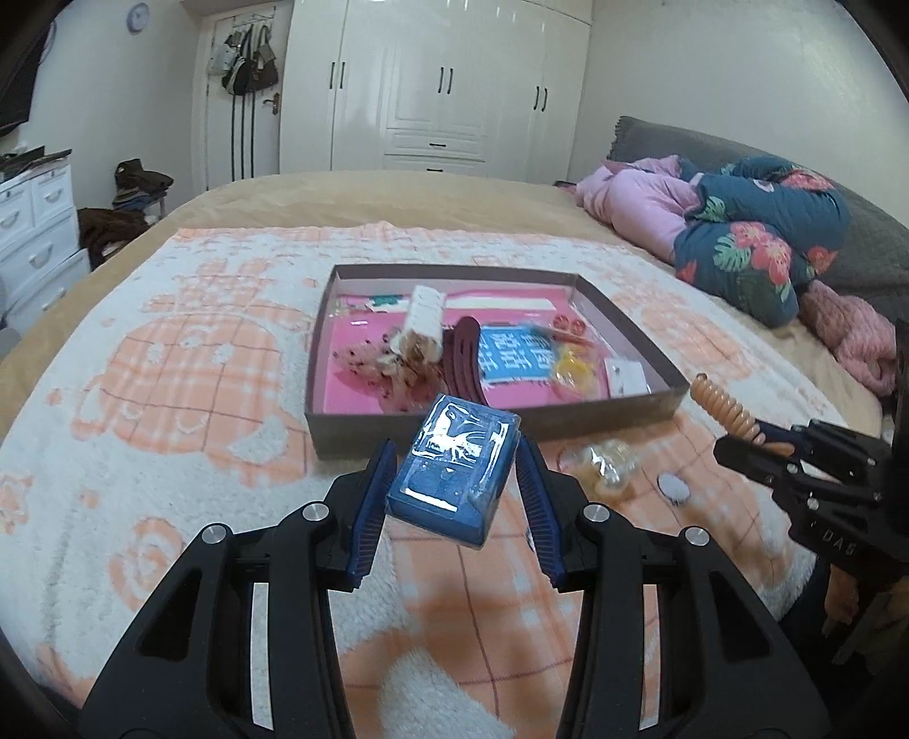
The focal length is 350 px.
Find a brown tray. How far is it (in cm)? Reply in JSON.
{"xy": [568, 424], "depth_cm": 23.3}
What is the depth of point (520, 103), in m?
2.203
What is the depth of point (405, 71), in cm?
187.8
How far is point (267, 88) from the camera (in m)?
1.928
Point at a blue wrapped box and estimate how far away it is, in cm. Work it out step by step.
Position in the image: (453, 466)
Endpoints: (409, 451), (505, 485)
Size in pixels = √((505 − 409)² + (485 − 451)²) = 102 px
Physical size ≈ 3.0 cm
Distance from the camera = focal length × physical size ÷ size in pixels = 350 × 3.0 ÷ 102 = 10.3 cm
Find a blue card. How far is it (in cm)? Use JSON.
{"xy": [517, 355], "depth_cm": 31.7}
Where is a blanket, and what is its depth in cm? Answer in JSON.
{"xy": [170, 398], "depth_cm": 21.0}
